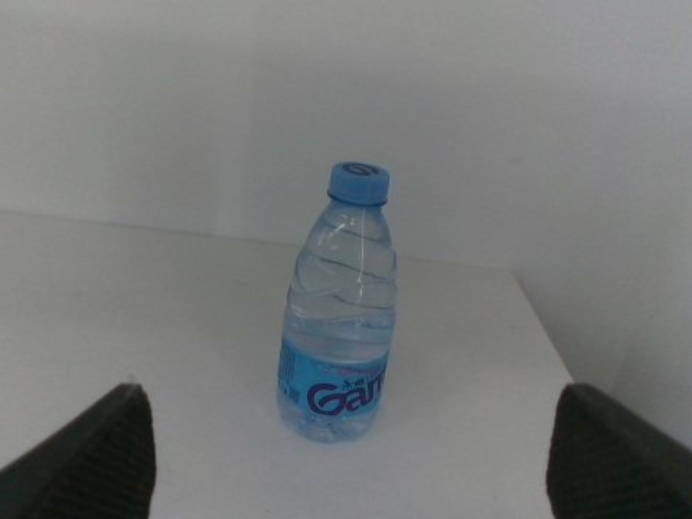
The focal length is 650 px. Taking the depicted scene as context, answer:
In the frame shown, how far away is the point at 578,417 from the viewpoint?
0.355 feet

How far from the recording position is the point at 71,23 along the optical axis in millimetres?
550

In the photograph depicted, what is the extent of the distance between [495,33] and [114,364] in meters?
0.410

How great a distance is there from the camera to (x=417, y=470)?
38.5 cm

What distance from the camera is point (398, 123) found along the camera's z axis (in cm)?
59.8

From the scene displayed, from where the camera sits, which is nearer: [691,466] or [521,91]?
[691,466]

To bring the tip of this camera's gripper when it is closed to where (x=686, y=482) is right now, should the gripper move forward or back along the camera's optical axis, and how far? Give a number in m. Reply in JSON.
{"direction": "back", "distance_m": 0.035}

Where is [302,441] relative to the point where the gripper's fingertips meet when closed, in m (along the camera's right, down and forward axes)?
(-0.027, 0.077, 0.273)

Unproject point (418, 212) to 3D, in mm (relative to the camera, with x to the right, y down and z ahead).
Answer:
(70, -45, 637)

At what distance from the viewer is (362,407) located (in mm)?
379

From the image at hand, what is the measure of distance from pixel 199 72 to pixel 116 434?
51.9cm

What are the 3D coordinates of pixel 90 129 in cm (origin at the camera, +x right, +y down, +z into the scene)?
(-23.6, -12.0, 59.0)

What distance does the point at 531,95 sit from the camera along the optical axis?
23.32 inches

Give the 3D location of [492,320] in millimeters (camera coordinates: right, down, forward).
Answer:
(127, 53, 576)

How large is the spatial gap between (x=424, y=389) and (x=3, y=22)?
46.5 cm

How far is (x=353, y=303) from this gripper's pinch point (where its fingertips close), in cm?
23.5

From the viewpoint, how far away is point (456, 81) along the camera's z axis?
1.918 feet

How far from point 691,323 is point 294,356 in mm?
409

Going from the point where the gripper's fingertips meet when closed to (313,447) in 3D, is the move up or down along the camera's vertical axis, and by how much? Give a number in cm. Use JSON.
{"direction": "down", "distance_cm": 8.0}

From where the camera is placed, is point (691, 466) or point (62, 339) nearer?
point (691, 466)

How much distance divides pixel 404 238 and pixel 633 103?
236mm

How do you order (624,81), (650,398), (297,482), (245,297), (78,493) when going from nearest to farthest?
(78,493) → (297,482) → (245,297) → (624,81) → (650,398)

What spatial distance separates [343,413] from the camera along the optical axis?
0.374 m

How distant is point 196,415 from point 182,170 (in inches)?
11.29

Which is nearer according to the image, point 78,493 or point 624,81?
point 78,493

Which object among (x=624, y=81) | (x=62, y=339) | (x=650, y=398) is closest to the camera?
(x=62, y=339)

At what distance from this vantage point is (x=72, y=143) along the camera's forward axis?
1.952 ft
